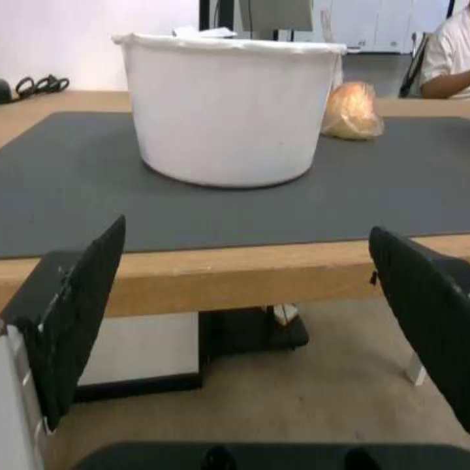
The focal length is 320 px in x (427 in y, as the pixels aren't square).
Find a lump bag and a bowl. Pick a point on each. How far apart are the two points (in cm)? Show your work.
Lump bag: pixel (350, 110), depth ~ 44.0 cm
Bowl: pixel (226, 104), depth ~ 26.1 cm
Offset across the image ~ 18.3 cm
Depth offset = 44.0 - 26.1 = 17.9 cm
Total distance = sqrt(offset across the image**2 + depth offset**2) = sqrt(18.3**2 + 17.9**2) = 25.6 cm
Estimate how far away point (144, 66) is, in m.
0.27
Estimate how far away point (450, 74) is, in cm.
181.3
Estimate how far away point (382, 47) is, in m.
2.81
